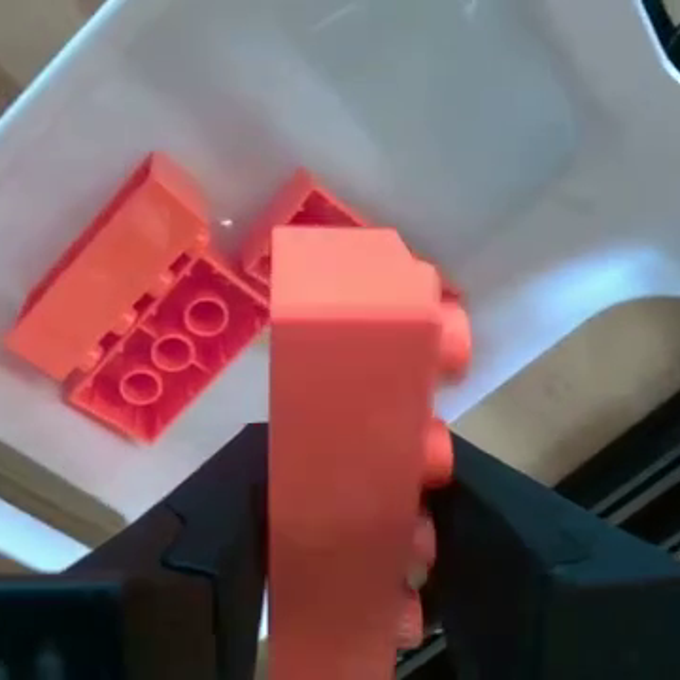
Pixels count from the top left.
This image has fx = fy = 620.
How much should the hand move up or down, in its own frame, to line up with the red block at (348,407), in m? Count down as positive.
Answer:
-0.022
